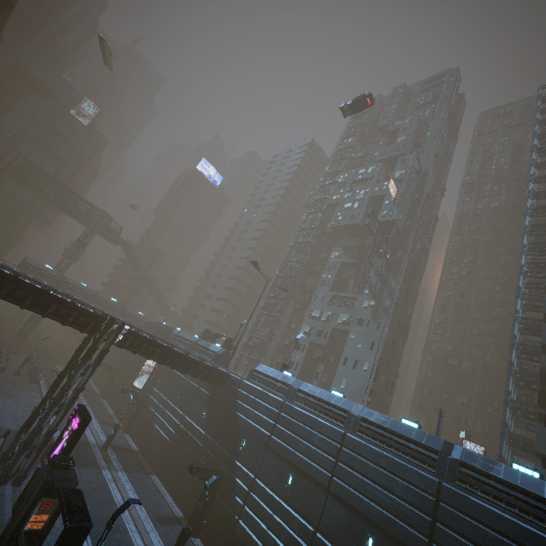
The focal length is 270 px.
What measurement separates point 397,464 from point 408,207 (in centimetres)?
3969

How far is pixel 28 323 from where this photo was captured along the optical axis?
146 ft

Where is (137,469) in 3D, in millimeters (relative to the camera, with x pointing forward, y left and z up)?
(27484, 13613, -19797)

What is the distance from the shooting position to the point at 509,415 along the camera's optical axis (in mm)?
27953

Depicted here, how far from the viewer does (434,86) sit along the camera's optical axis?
6078 centimetres

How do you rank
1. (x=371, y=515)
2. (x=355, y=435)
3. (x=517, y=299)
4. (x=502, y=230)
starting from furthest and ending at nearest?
(x=502, y=230)
(x=517, y=299)
(x=355, y=435)
(x=371, y=515)

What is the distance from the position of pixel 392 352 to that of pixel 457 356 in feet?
63.1

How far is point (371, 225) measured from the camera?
138 ft

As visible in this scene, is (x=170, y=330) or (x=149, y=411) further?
(x=170, y=330)

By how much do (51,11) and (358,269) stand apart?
10406cm

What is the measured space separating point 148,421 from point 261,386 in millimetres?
16849

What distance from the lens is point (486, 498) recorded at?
14.6 meters

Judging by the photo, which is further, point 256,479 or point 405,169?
point 405,169

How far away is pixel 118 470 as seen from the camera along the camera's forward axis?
25.7 meters

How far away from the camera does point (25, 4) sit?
66.8m

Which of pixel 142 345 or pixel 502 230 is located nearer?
pixel 142 345

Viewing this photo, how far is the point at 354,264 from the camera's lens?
4691cm

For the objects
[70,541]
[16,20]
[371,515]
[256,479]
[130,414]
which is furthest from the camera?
[16,20]

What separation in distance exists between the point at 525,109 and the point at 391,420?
315 feet

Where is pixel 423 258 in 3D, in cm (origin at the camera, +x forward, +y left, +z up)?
(4728, -2608, 259)

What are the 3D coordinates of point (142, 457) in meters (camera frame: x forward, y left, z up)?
(30.38, 14.57, -20.55)

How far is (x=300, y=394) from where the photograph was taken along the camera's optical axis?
23609mm

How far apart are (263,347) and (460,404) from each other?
34.8 m
